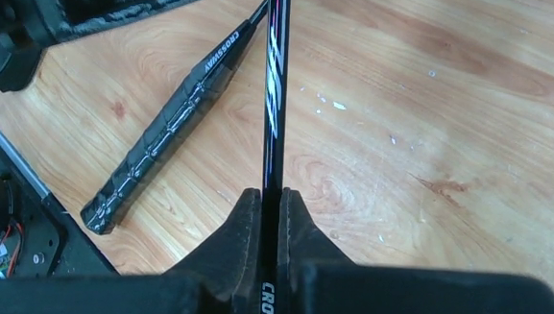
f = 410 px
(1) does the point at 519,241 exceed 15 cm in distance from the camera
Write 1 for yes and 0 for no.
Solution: 1
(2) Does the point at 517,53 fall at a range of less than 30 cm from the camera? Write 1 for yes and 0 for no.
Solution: 1
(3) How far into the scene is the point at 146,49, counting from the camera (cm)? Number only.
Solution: 32.8
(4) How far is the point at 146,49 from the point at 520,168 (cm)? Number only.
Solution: 27.3
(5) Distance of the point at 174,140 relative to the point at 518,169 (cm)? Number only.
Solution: 21.2
